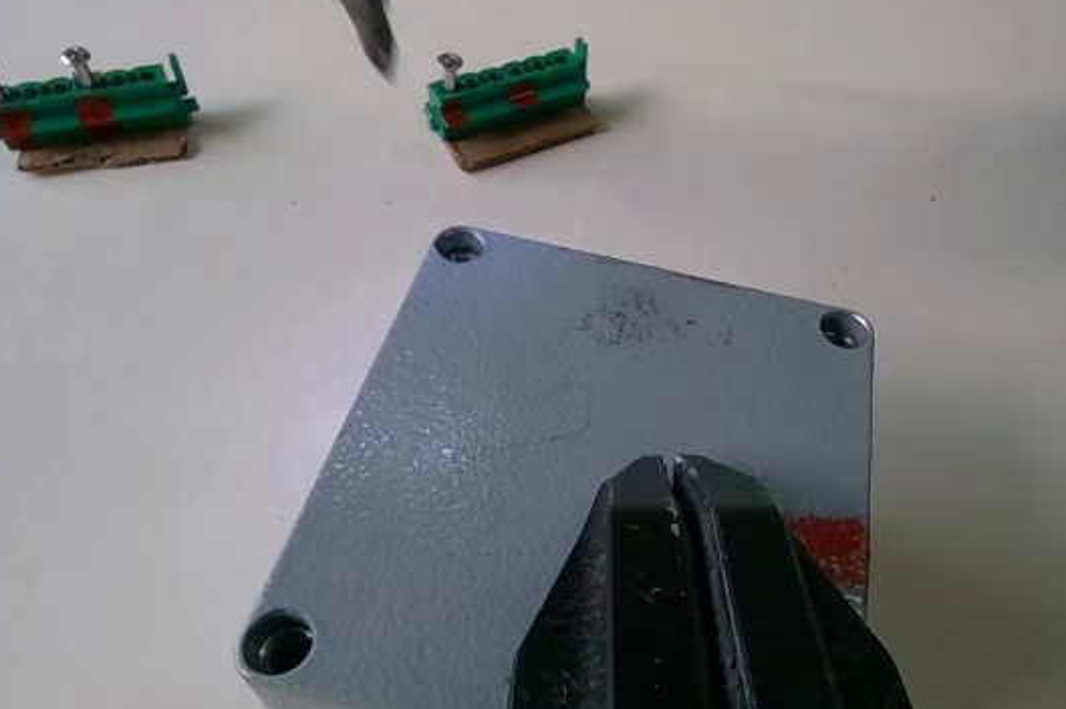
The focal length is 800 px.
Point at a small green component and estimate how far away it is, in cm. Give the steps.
Location: (547, 83)
Edges: (428, 117), (585, 70)
Size in the image = sqrt((585 - 428)^2 + (117 - 70)^2) = 164 px
Actual size ≈ 4.6 cm
Distance = focal length * actual size / size in the image = 800 * 4.6 / 164 = 22.4 cm
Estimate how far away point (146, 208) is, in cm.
20.1
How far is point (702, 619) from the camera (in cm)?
7.0
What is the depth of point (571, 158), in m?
0.223
